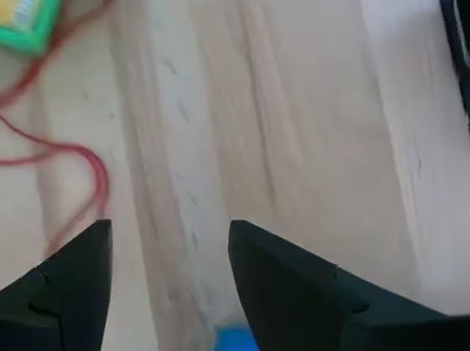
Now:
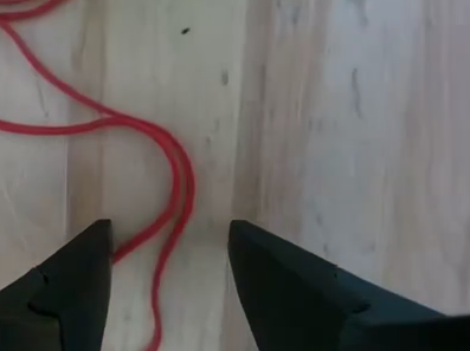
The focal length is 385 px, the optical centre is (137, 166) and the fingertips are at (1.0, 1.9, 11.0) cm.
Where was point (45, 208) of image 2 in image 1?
[28, 208]
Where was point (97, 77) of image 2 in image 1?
[44, 128]
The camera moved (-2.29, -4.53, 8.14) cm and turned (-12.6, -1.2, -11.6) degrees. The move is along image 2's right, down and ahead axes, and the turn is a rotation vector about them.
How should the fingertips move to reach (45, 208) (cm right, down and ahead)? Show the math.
Match in image 1: (28, 208)
Lens distortion: small
Corrected for the turn = (28, 208) rotated by (12.6, 1.2, 11.6) degrees = (38, 102)
Parallax in y = 102 - 208 = -106 px
Pixels from centre = 102 - 166 = -64 px
Depth = (focal length * move down - pixels from centre * move ahead) / parallax = (385 * (-4.53) - (-64) * 8.14) / (-106) = (-1744.05 - (-520.96)) / (-106) = -1223.09 / (-106) = 11.5 cm
Right of the camera = (x - centre x) * depth / focal length = (45 - 137) * 11.5 / 385 = -2.7 cm
Down from the camera = (y - centre y) * depth / focal length = (208 - 166) * 11.5 / 385 = 1.3 cm
From the fingertips = (right, down, depth) - fingertips = (-2.7, 1.3, 11.5) - (1.0, 1.9, 11.0) = (-3.7, -0.6, 0.5) cm
Would the fingertips close on that exact spot? maybe
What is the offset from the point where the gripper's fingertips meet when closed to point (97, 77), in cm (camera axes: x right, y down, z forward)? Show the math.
Match in image 1: (44, 128)
Lens distortion: small
Corrected for the turn = (44, 128) rotated by (12.6, 1.2, 11.6) degrees = (67, 22)
Parallax in y = 22 - 77 = -55 px
Pixels from centre = 22 - 166 = -144 px
Depth = (focal length * move down - pixels from centre * move ahead) / parallax = (385 * (-4.53) - (-144) * 8.14) / (-55) = (-1744.05 - (-1172.16)) / (-55) = -571.89 / (-55) = 10.4 cm
Right of the camera = (x - centre x) * depth / focal length = (97 - 137) * 10.4 / 385 = -1.1 cm
Down from the camera = (y - centre y) * depth / focal length = (77 - 166) * 10.4 / 385 = -2.4 cm
From the fingertips = (right, down, depth) - fingertips = (-1.1, -2.4, 10.4) - (1.0, 1.9, 11.0) = (-2.1, -4.3, -0.6) cm
Would the fingertips close on that exact spot? no
